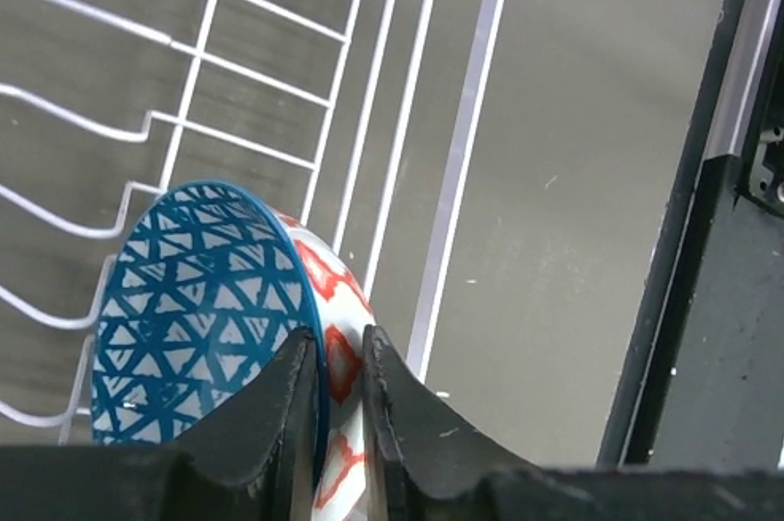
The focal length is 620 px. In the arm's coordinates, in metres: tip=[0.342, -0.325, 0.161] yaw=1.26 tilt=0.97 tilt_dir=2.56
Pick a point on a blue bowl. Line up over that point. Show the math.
Blue bowl: at (207, 293)
Going straight down, the gripper lands at: (338, 343)
Error right in the picture ≈ -0.020 m
Error up in the picture ≈ 0.013 m
Picture right, in the arm's axes = (cos(yaw), sin(yaw)) = (cos(1.26), sin(1.26)) = (0.306, 0.952)
Picture up, in the arm's axes = (-sin(yaw), cos(yaw)) = (-0.952, 0.306)
Move = error right × picture right + error up × picture up = -0.020 × (0.306, 0.952) + 0.013 × (-0.952, 0.306) = (-0.018, -0.015) m
Goal = tip + move = (0.342, -0.325) + (-0.018, -0.015) = (0.324, -0.340) m
Length of the move = √((-0.018)² + (-0.015)²) = 0.023 m
Lined up already (within 0.02 m)? 0.023 ≥ 0.02, so no
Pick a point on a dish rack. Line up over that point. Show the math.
Dish rack: at (221, 35)
Going straight down, the gripper lands at: (338, 343)
Error right in the picture ≈ -0.005 m
Error up in the picture ≈ 0.128 m
Picture right, in the arm's axes = (cos(yaw), sin(yaw)) = (cos(1.26), sin(1.26)) = (0.306, 0.952)
Picture up, in the arm's axes = (-sin(yaw), cos(yaw)) = (-0.952, 0.306)
Move = error right × picture right + error up × picture up = -0.005 × (0.306, 0.952) + 0.128 × (-0.952, 0.306) = (-0.123, 0.034) m
Goal = tip + move = (0.342, -0.325) + (-0.123, 0.034) = (0.219, -0.291) m
Length of the move = √((-0.123)² + 0.034²) = 0.128 m
Lined up already (within 0.02 m)? 0.128 ≥ 0.02, so no
